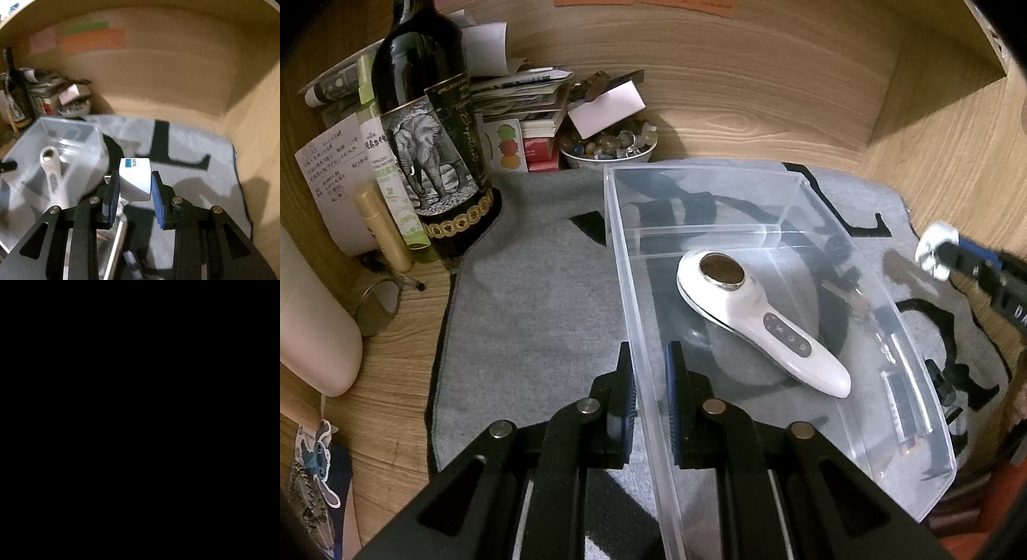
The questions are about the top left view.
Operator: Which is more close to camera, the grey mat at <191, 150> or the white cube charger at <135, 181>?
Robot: That would be the white cube charger.
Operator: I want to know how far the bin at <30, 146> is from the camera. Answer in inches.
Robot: Its depth is about 8.6 inches.
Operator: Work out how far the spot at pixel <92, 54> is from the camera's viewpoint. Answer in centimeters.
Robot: It's 31.3 centimeters away.
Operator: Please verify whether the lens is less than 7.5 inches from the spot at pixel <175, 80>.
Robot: Nope
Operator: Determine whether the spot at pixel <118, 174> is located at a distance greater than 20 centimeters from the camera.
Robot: Nope
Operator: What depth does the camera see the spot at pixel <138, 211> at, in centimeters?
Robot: Depth: 19.1 centimeters.
